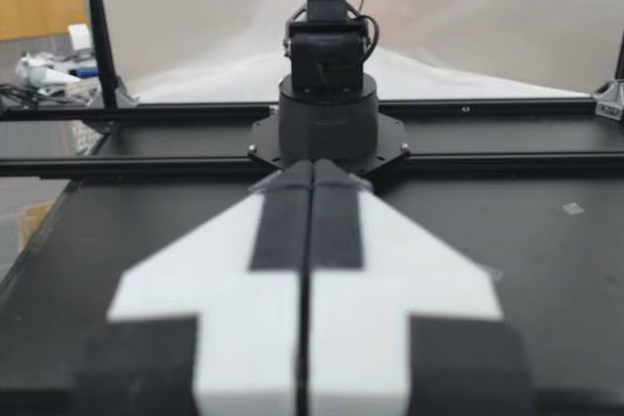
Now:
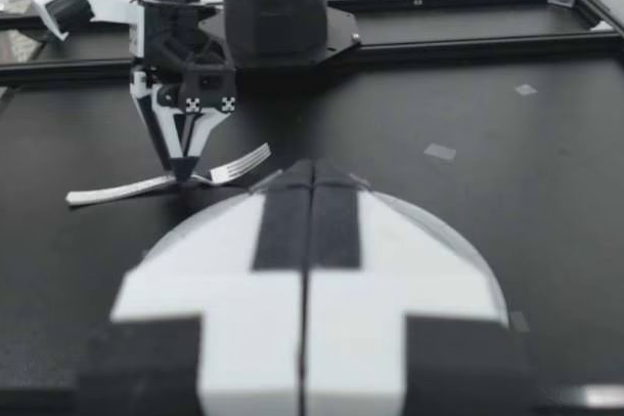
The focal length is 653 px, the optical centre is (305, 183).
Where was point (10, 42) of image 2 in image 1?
[75, 132]
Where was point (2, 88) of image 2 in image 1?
[65, 181]
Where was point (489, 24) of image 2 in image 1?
[536, 135]
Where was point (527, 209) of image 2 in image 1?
[574, 342]
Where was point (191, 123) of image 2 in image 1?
hidden
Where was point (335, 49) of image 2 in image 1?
[384, 158]
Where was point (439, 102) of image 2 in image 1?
[486, 219]
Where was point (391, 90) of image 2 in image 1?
[438, 203]
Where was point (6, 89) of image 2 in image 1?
[69, 182]
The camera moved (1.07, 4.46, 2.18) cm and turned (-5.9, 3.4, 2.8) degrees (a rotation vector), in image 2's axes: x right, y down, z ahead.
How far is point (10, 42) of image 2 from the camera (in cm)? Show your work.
Match in image 1: (75, 132)
Lens distortion: small
Without the rotation = (75, 132) rotated by (5.9, -3.4, -2.8) degrees = (23, 74)
Shift in y = 74 - 42 = 32 px
Pixels from centre = 74 - 183 = -109 px
Depth = (focal length × move down - pixels from centre × move ahead) / shift = (653 × 4.46 - (-109) × 2.18) / 32 = (2912.38 - (-237.62)) / 32 = 3150 / 32 = 98.4 cm
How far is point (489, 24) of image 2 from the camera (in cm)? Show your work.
Match in image 1: (536, 135)
Lens distortion: small
Without the rotation = (536, 135) rotated by (5.9, -3.4, -2.8) degrees = (492, 58)
Shift in y = 58 - 24 = 34 px
Pixels from centre = 58 - 183 = -125 px
Depth = (focal length × move down - pixels from centre × move ahead) / shift = (653 × 4.46 - (-125) × 2.18) / 34 = (2912.38 - (-272.5)) / 34 = 3184.88 / 34 = 93.7 cm
